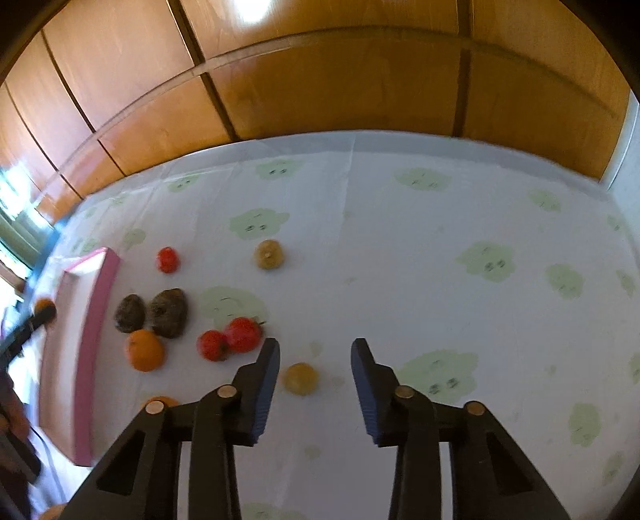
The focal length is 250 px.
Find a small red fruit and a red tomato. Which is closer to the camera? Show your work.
Small red fruit: at (243, 335), depth ≈ 17.5 cm
Red tomato: at (167, 262), depth ≈ 23.3 cm
Compare the depths: 17.5 < 23.3
Answer: small red fruit
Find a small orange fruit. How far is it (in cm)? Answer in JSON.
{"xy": [143, 349], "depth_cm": 17.0}
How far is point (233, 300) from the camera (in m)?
0.212
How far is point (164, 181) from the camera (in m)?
0.358
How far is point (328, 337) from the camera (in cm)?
18.1
